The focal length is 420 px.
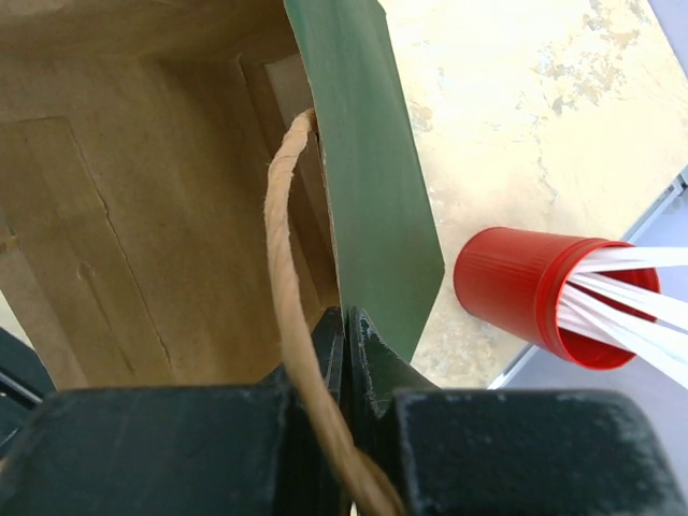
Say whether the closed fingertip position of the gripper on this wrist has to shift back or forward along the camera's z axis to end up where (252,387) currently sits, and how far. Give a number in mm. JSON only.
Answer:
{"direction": "back", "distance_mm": 115}

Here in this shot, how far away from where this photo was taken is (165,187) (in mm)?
225

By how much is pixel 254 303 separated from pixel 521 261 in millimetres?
232

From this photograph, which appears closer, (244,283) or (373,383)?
(373,383)

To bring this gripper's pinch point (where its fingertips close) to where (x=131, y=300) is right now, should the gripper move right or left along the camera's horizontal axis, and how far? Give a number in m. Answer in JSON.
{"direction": "left", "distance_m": 0.104}

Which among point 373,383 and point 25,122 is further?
point 25,122

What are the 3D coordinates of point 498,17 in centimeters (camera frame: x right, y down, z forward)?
(14.9, -25.3, 42.8)

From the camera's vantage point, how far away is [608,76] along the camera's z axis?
1.561 feet

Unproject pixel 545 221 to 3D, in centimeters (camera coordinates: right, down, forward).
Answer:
(22.1, -4.9, 48.2)

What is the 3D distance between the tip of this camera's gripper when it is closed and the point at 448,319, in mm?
338

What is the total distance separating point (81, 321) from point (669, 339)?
1.251ft

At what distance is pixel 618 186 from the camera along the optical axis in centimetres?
50.4

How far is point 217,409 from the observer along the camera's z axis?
0.107 ft

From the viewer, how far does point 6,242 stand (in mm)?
152

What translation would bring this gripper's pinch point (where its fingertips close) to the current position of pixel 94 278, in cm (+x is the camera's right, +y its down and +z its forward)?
(-11.2, -1.2, 3.4)

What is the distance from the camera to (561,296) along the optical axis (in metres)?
0.38

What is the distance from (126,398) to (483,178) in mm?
458

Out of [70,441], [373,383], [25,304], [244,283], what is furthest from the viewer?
[244,283]

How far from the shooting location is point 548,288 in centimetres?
32.3

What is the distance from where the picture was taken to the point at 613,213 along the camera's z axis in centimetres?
50.8

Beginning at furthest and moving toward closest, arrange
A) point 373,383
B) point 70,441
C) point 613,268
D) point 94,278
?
point 613,268 > point 94,278 > point 373,383 > point 70,441

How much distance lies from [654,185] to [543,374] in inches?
10.74

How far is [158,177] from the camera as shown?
0.22 meters

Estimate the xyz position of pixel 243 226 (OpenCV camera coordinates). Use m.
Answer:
(-0.070, -0.025, 0.273)

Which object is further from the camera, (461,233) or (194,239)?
(461,233)

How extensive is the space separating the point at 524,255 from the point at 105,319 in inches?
12.51
